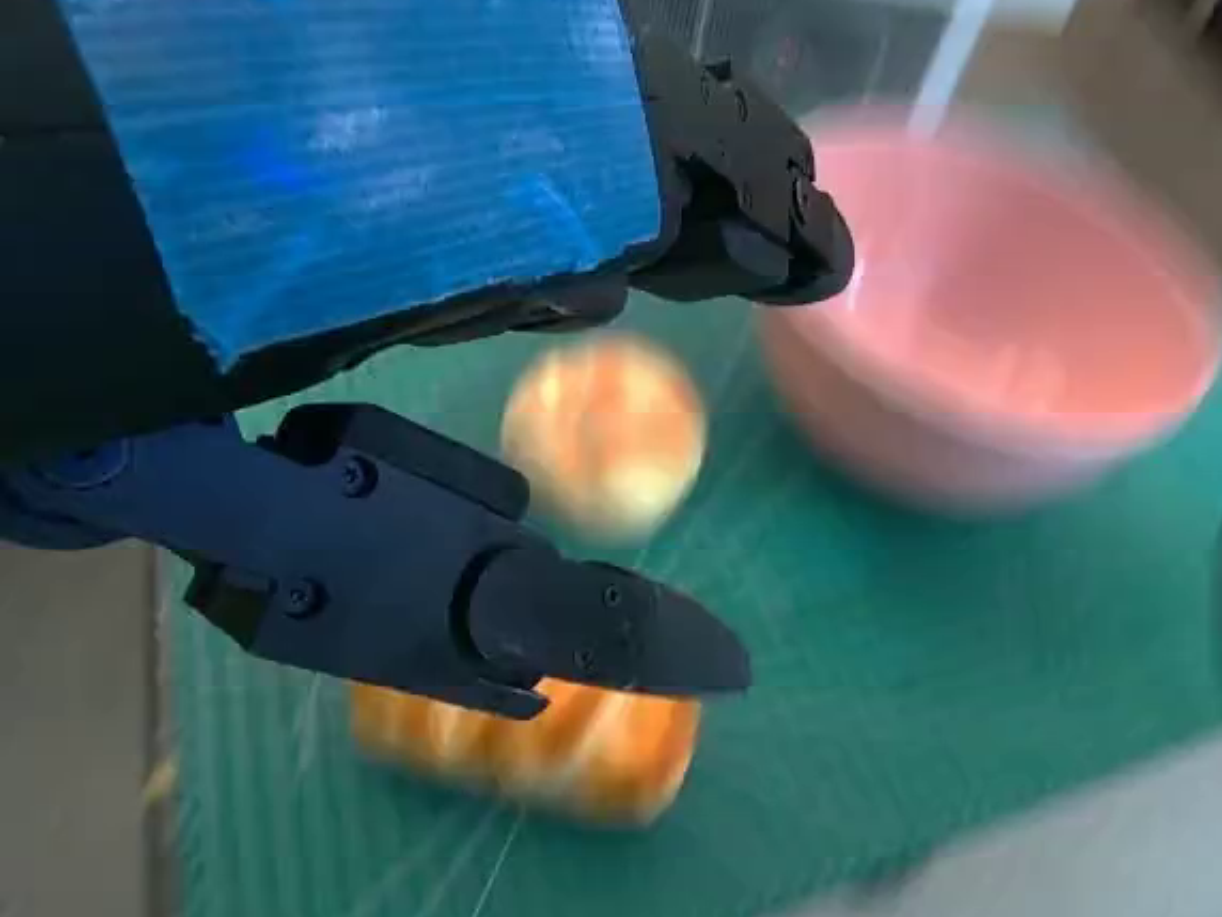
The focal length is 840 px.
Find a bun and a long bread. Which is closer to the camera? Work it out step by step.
Bun: pixel (601, 432), depth: about 30.4 cm
Long bread: pixel (537, 749), depth: about 23.6 cm
Depths: 23.6 < 30.4
Closer: long bread
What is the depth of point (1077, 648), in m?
0.339
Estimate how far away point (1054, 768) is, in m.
0.308
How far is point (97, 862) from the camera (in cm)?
24.1
